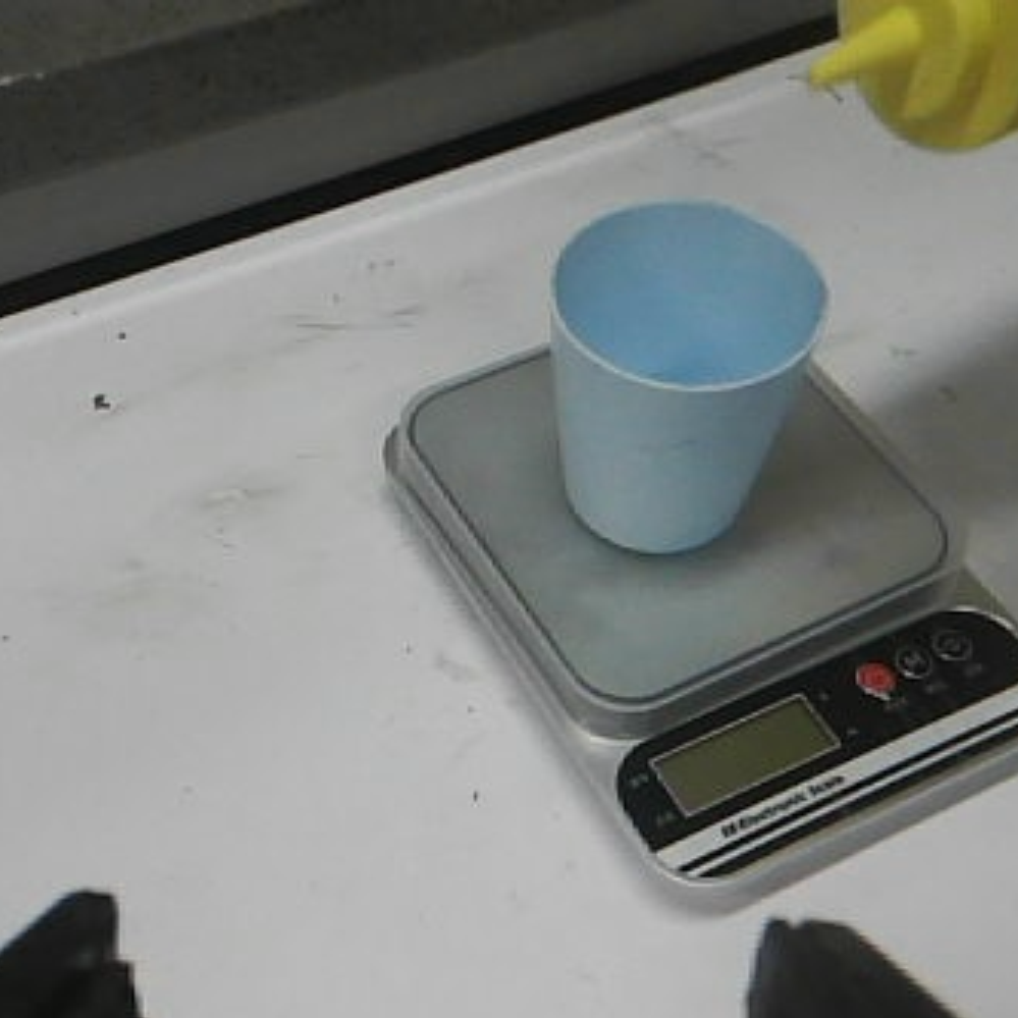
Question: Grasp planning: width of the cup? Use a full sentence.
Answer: For the cup, the width is 67 millimeters.

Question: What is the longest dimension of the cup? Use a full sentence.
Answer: From one end to the other, the cup is roughly 99 millimeters.

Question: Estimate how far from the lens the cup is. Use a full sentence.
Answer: Along the camera's viewing axis, the cup is 448 millimeters out.

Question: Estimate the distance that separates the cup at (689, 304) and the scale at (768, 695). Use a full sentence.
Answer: A straight line from the cup at (689, 304) to the scale at (768, 695) would be 119 millimeters long.

